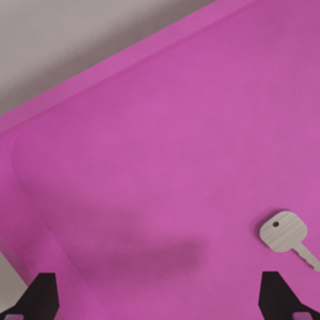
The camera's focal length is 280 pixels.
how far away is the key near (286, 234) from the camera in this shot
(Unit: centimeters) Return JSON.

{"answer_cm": 17.1}

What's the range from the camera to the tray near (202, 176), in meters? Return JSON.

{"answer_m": 0.165}

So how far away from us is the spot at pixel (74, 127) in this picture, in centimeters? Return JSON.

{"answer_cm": 15.9}

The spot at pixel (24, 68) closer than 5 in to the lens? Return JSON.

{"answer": false}

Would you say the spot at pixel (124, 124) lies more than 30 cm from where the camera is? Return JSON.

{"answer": false}

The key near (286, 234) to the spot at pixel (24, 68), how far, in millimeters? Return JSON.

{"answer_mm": 178}

